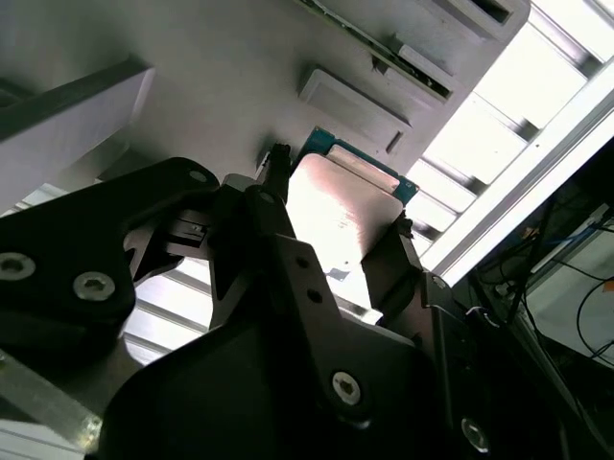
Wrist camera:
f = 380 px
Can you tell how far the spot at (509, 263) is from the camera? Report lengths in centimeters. 122.1 cm
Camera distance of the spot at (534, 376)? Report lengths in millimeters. 91 mm
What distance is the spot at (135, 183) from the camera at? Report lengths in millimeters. 93 mm
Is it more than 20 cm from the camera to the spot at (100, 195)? no
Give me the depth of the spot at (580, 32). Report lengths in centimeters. 18.2 cm
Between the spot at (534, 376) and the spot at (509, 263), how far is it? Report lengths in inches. 50.6 in
